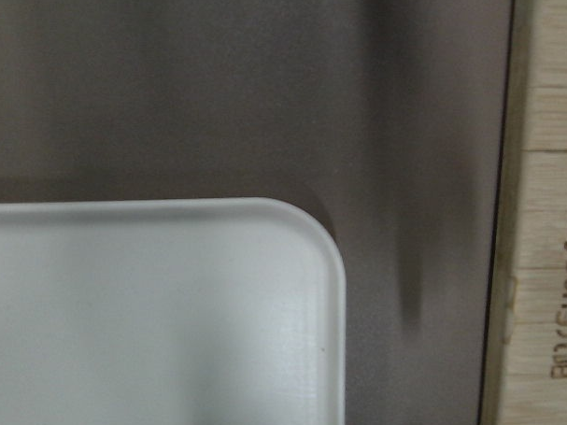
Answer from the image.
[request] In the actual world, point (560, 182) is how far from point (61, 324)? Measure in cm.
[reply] ~20.5 centimeters
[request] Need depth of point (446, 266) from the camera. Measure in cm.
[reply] ~18.1 centimeters
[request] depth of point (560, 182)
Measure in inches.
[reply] ~6.3 inches
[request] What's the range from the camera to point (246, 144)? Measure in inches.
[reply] ~6.7 inches
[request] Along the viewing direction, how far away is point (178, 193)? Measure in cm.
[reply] ~17.2 centimeters
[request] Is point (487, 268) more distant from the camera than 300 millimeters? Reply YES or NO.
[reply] NO
